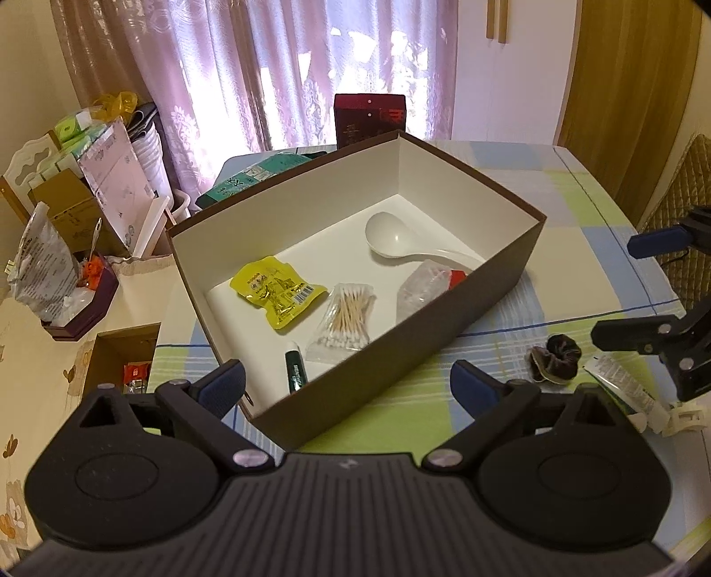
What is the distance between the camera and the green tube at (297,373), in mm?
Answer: 336 millimetres
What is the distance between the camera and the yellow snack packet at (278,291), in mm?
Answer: 389 millimetres
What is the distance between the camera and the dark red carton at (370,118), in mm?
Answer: 435 millimetres
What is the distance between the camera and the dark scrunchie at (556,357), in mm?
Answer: 287 millimetres
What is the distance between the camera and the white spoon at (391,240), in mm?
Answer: 439 millimetres
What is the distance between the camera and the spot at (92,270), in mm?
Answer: 778 millimetres
